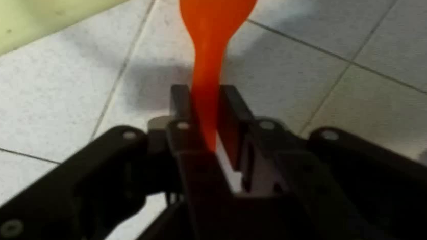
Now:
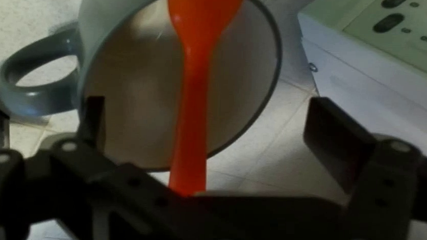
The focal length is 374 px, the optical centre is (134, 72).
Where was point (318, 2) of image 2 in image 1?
out of view
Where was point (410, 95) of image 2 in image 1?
out of view
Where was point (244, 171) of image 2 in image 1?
out of view
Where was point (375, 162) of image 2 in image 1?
on the gripper
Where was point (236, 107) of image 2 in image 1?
out of view
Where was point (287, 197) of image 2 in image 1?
on the gripper
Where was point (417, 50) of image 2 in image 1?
out of view
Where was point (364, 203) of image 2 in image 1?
on the gripper
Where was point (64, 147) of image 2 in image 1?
on the gripper
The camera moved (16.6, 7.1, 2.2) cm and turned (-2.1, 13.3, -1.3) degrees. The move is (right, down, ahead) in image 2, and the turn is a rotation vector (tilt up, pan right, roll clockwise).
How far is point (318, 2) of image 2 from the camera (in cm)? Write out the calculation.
Same point in image 1: out of view, so can't triangulate
Estimated depth ≈ 26.2 cm
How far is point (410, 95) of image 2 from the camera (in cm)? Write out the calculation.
Same point in image 1: out of view, so can't triangulate
Estimated depth ≈ 20.3 cm
